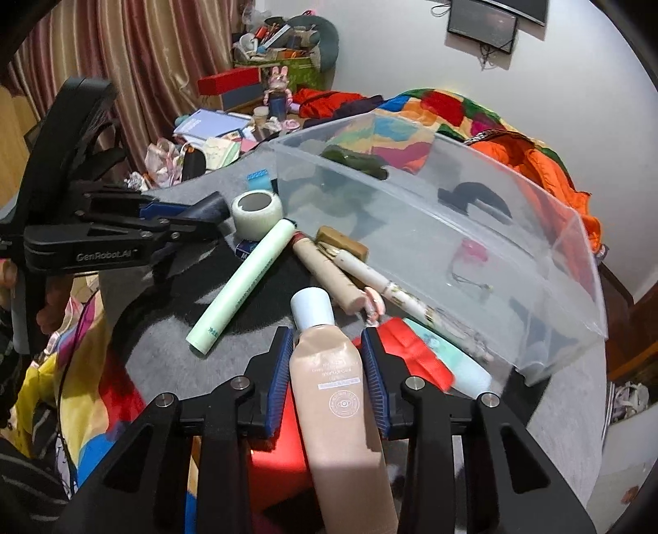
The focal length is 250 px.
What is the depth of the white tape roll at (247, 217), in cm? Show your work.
True span ~ 3.6 cm
Opposite edges: (233, 220), (282, 209)
Apparent span = sqrt((282 - 233)**2 + (220 - 209)**2) = 50 px
Depth = focal length * true span / apparent span = 250 * 3.6 / 50 = 18.0 cm
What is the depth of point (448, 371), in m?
0.113
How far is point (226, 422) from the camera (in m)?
0.059
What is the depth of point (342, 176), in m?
0.143
